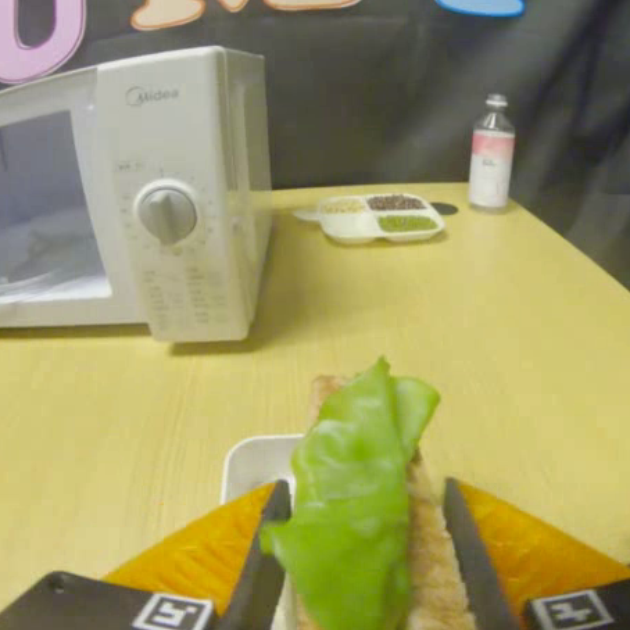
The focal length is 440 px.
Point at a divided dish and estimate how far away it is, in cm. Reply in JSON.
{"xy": [378, 215], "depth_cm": 59.1}
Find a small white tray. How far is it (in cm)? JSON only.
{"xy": [253, 461], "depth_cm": 22.4}
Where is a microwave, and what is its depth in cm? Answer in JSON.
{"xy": [168, 143], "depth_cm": 25.7}
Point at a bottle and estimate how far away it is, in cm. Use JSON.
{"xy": [491, 153], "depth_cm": 57.9}
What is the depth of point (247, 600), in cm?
7.2
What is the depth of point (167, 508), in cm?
22.7
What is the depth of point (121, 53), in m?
0.513
